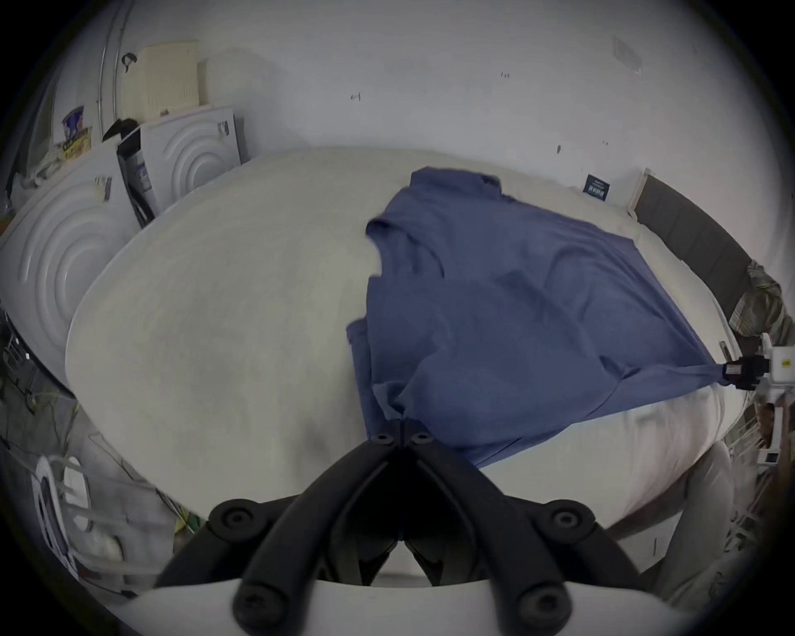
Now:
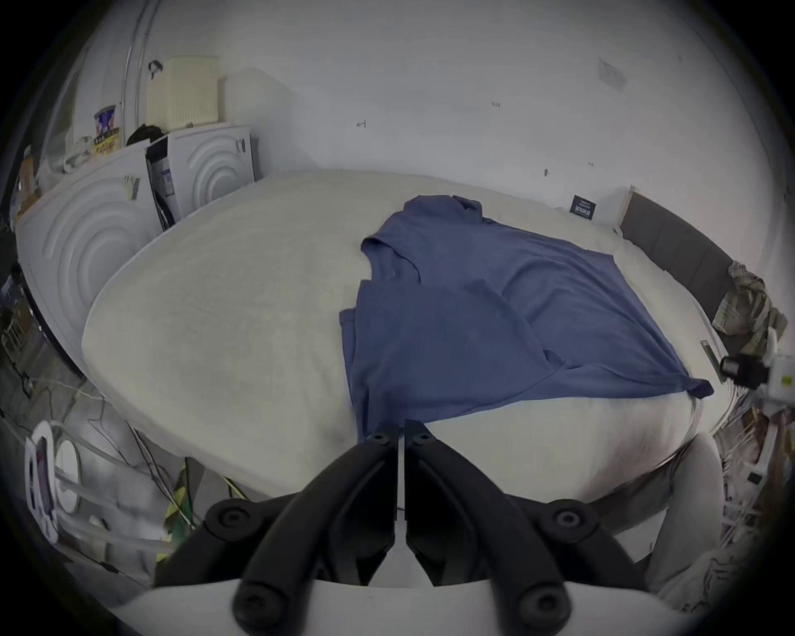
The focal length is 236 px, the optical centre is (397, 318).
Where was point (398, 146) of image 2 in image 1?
[397, 119]
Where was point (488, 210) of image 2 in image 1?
[506, 186]
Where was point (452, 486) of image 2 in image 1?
on the gripper
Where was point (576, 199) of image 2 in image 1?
[590, 178]
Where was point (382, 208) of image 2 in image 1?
[385, 184]
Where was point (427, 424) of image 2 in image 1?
hidden
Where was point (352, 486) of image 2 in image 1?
on the gripper
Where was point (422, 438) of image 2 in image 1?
on the gripper
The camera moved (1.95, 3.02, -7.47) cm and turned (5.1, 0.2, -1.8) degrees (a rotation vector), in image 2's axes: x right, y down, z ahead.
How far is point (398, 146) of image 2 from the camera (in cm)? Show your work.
In image 1: (397, 119)
Lens distortion: too large to triangulate
Depth ≈ 98.1 cm
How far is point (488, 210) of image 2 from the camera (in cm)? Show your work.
In image 1: (506, 186)
Lens distortion: too large to triangulate
Depth ≈ 62.2 cm
